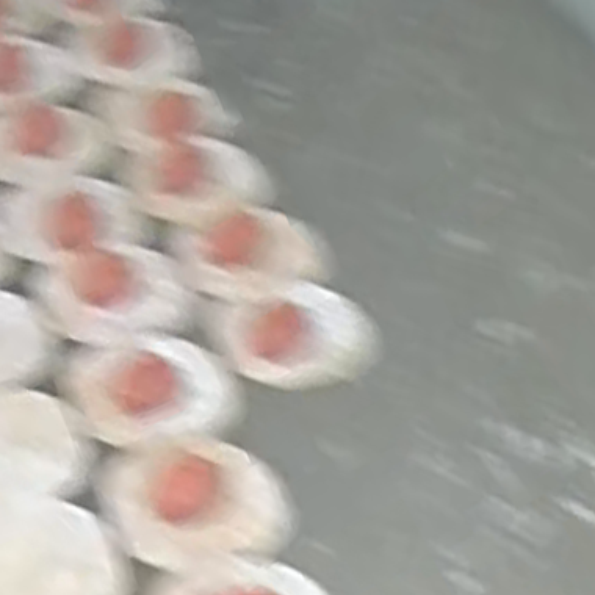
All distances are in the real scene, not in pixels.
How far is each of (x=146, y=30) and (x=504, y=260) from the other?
33.2 centimetres

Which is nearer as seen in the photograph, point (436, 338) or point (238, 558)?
point (238, 558)

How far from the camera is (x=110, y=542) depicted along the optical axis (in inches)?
23.56

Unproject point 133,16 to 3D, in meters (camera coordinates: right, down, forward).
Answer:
(-0.124, -0.211, 0.920)

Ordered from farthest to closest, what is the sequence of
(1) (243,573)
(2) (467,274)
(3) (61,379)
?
(2) (467,274) → (3) (61,379) → (1) (243,573)

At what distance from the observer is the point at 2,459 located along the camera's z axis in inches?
24.38

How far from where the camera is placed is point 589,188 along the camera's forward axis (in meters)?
0.803

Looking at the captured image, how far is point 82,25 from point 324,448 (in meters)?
0.420

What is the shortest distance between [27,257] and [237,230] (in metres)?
0.133

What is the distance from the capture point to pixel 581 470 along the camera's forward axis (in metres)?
0.661

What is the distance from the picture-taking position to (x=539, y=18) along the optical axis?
0.885m

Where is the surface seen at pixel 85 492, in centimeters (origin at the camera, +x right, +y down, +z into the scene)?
(-11.1, 10.2, 61.8)

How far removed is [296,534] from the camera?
2.017ft

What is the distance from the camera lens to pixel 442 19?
0.906 m

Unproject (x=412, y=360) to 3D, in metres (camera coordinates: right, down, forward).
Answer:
(0.066, 0.037, 0.708)

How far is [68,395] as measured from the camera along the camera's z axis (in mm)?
674

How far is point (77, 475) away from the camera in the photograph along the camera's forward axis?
2.056 feet

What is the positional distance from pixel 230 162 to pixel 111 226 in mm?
99

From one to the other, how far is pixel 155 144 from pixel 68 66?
0.113m

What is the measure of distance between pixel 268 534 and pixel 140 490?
0.234ft

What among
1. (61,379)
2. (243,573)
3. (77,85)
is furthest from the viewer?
(77,85)

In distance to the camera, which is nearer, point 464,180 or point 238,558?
point 238,558

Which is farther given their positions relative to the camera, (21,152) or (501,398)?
(21,152)
